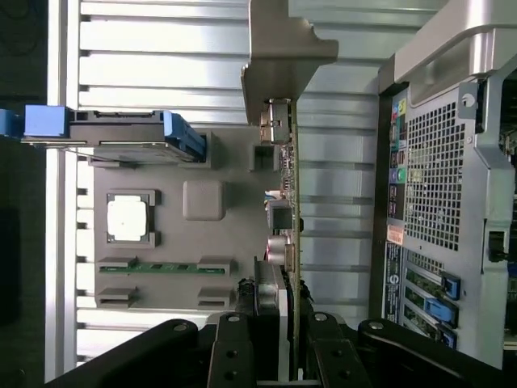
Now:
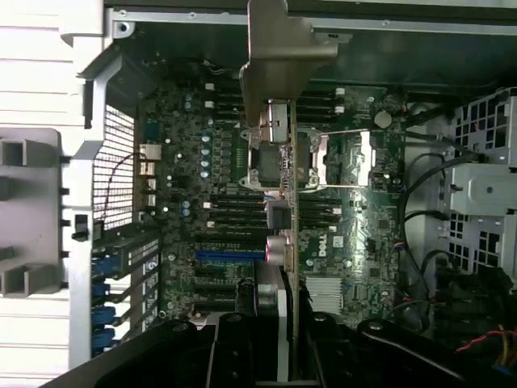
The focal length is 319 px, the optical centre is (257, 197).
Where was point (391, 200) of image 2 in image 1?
out of view
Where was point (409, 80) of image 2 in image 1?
out of view
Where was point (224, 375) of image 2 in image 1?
on the gripper
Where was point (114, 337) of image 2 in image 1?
hidden
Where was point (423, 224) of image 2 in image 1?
out of view
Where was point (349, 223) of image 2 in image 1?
out of view
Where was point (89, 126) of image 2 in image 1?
[481, 131]
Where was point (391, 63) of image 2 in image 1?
out of view
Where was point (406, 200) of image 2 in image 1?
out of view
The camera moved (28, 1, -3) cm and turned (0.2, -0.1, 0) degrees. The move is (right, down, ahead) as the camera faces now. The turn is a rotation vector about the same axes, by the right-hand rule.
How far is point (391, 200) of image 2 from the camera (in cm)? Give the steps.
In image 1: out of view, so can't triangulate
Depth by eye: about 37.4 cm
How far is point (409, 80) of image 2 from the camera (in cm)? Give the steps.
In image 1: out of view, so can't triangulate
Depth by eye: about 35.0 cm
